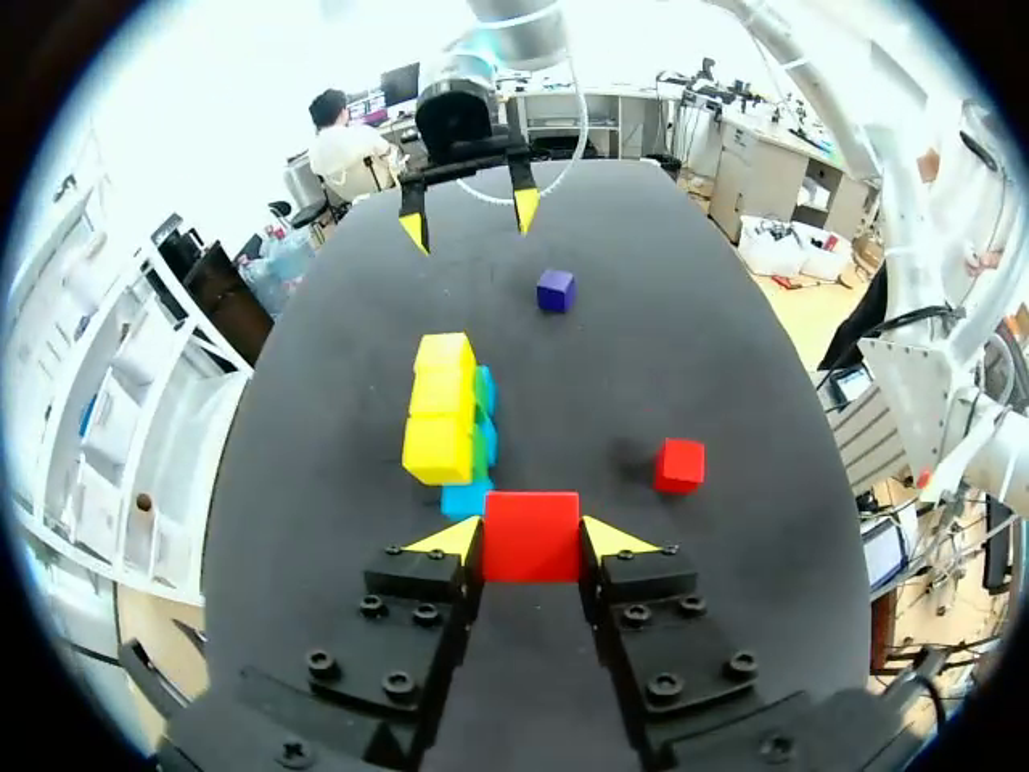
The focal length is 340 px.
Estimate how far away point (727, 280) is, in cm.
36.2
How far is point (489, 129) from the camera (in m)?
0.252
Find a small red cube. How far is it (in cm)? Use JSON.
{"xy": [680, 459], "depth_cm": 22.1}
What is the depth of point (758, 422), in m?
0.260
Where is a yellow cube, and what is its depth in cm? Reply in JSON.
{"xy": [447, 349], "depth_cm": 21.4}
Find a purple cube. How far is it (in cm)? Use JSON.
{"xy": [555, 288], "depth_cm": 32.4}
